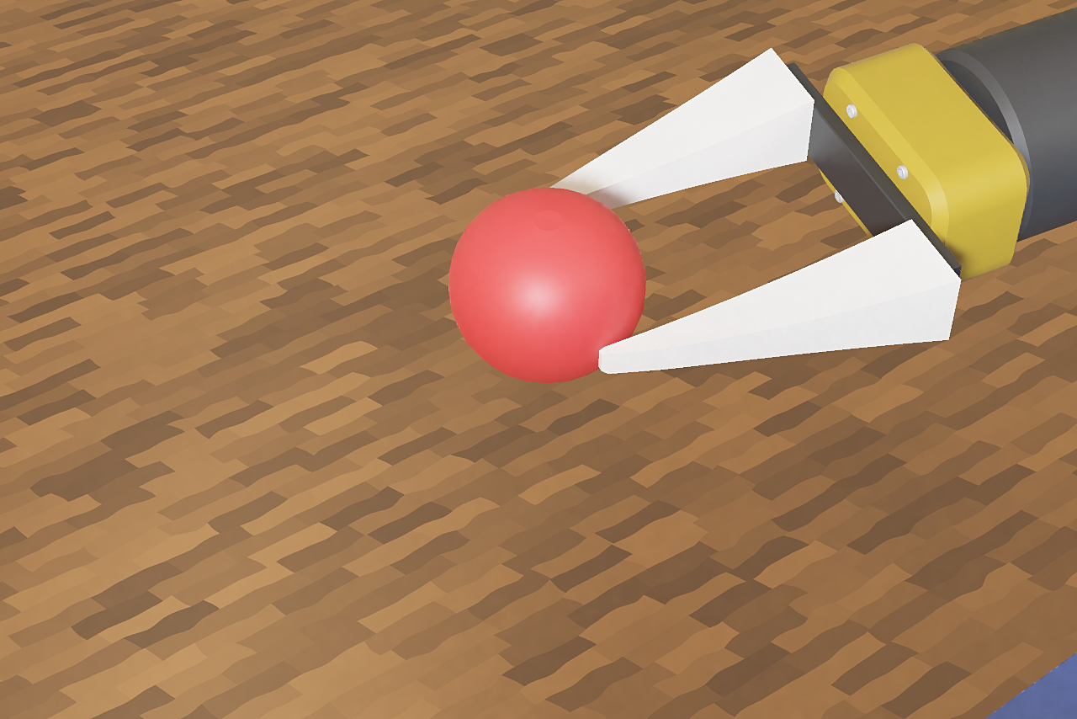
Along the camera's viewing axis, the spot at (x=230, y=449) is 2256 millimeters out.
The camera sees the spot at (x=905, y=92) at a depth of 808 millimeters.
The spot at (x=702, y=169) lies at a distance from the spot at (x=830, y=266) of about 72 millimeters.
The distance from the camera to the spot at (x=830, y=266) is 777 millimeters.
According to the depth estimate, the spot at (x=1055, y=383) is 2328 millimeters from the camera.
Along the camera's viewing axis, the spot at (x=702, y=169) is 824 millimeters out.
